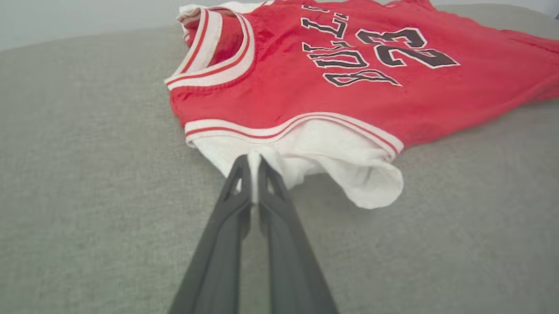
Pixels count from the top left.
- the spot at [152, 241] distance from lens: 15 centimetres
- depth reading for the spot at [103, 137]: 19 centimetres
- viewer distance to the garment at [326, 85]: 24 centimetres
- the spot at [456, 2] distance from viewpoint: 69 centimetres
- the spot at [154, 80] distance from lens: 24 centimetres
